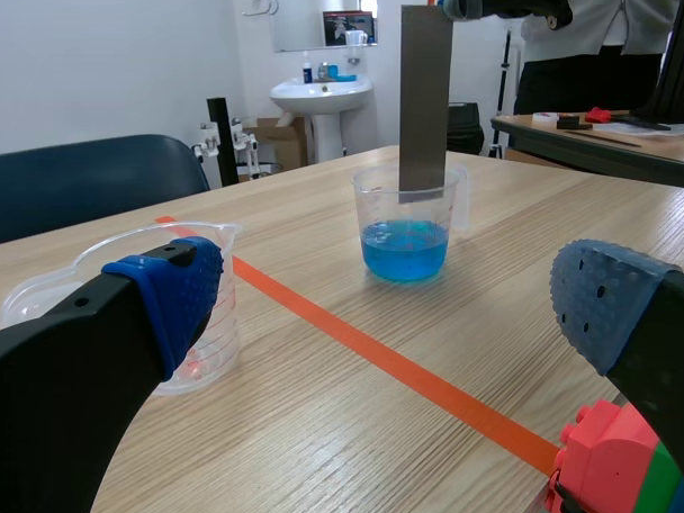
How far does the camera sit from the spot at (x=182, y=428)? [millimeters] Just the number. 250
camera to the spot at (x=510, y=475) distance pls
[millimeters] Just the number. 211
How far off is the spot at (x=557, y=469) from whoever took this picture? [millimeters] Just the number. 204
